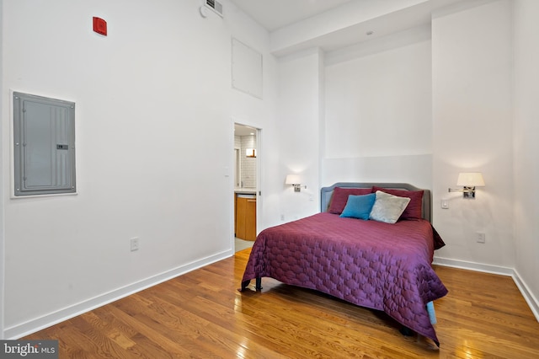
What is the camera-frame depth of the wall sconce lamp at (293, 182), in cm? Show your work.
Opposite edges: (295, 174), (295, 192)
Real size across the line of sight ≈ 30.8 cm
Apparent size = 192 - 174 = 18 px
Focal length ≈ 280 px
Distance = focal length * real size / apparent size = 280 * 30.8 / 18 = 479.1 cm
